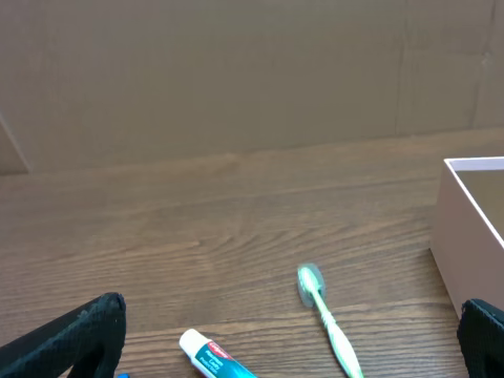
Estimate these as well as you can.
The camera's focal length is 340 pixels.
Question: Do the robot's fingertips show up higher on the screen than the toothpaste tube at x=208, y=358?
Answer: Yes.

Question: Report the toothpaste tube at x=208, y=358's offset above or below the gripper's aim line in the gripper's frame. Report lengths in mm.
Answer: 146 millimetres down.

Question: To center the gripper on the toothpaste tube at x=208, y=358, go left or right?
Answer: Left.

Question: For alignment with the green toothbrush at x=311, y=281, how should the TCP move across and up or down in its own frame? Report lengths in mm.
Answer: 15 millimetres right, 137 millimetres down.

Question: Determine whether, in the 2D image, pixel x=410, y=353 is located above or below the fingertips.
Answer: Below.

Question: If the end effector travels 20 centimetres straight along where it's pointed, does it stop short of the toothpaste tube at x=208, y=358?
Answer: No.

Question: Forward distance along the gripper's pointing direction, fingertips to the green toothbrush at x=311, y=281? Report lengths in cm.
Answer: About 16.9 centimetres.

